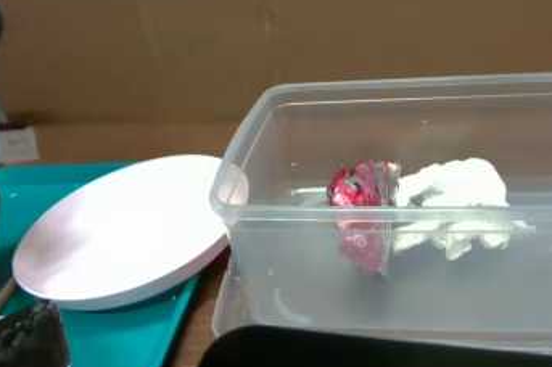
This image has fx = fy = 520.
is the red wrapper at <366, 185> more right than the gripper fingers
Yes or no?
Yes
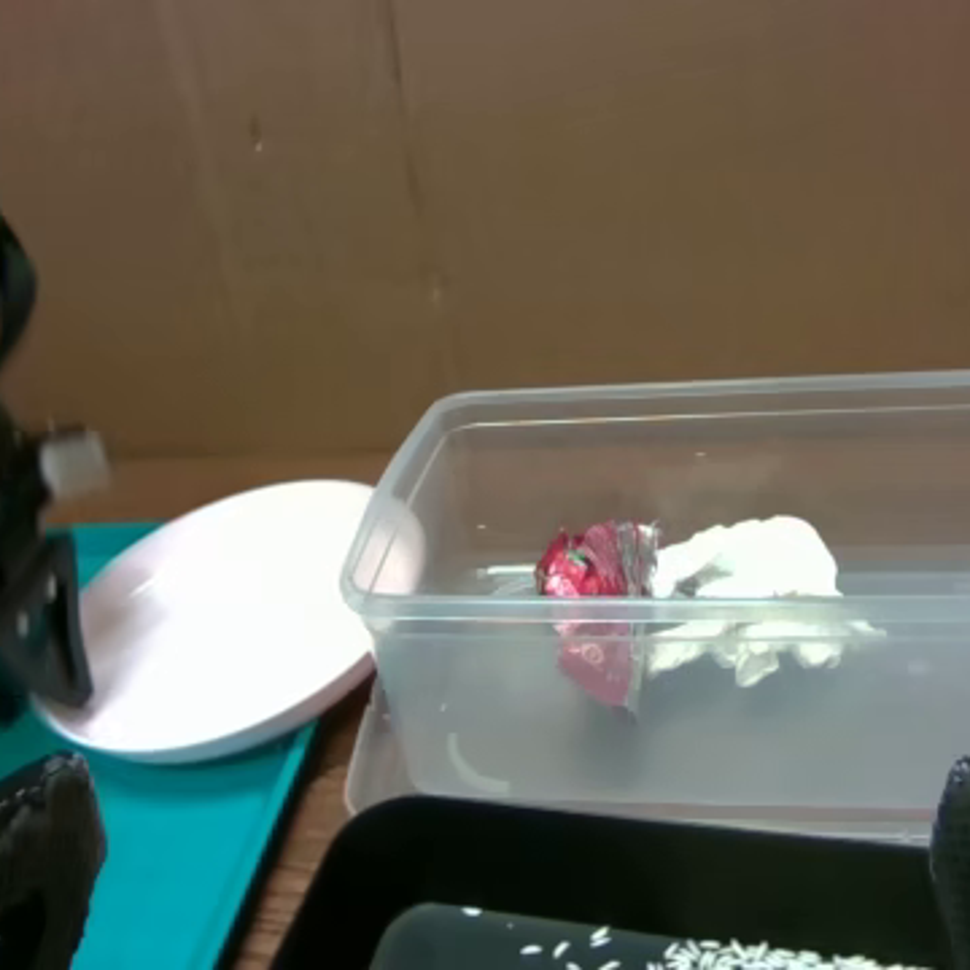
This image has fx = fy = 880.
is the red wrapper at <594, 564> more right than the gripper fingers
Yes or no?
Yes
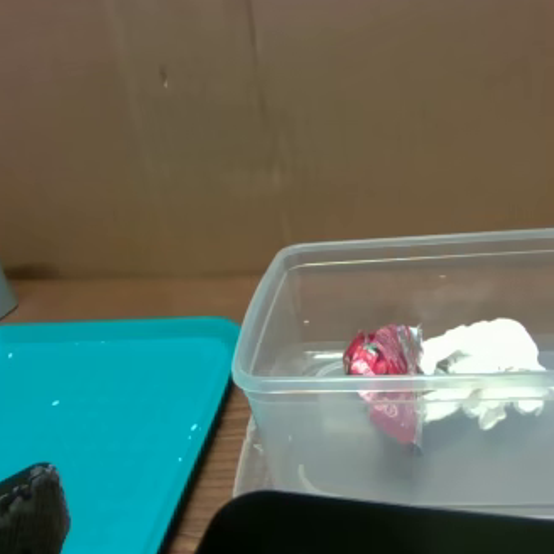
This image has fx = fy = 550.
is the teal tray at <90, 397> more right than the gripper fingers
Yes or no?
No
